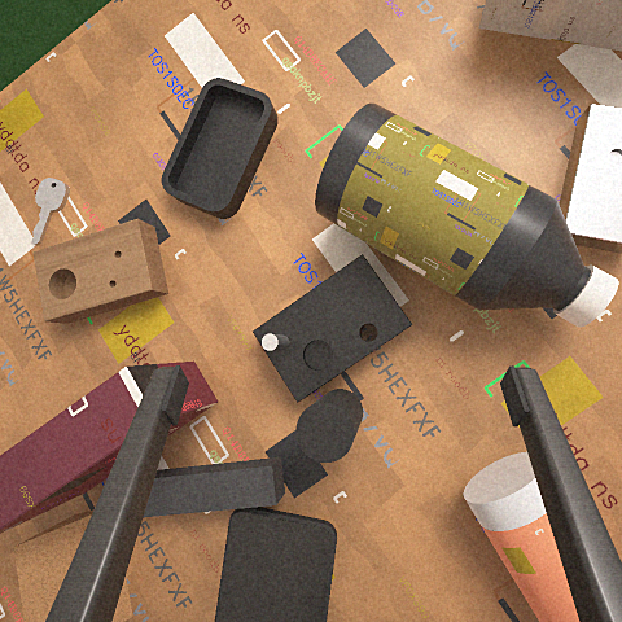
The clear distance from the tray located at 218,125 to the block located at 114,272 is 2.5 centimeters.
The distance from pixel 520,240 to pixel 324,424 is 12.5 centimeters.
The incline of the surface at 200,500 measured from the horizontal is 0 degrees.
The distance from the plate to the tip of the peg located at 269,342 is 2.5 centimeters.
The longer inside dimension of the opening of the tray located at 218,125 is 7.6 centimeters.
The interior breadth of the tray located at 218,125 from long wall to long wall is 4.3 centimeters.
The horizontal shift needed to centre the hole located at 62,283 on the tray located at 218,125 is 13.8 centimeters.
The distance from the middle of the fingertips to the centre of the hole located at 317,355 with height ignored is 2.9 centimeters.
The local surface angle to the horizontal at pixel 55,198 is 2 degrees.
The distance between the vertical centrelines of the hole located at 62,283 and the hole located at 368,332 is 20.6 centimeters.
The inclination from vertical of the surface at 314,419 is 90 degrees.
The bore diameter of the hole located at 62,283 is 2.1 centimeters.
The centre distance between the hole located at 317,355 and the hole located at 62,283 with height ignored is 17.9 centimeters.
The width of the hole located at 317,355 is 1.9 centimeters.
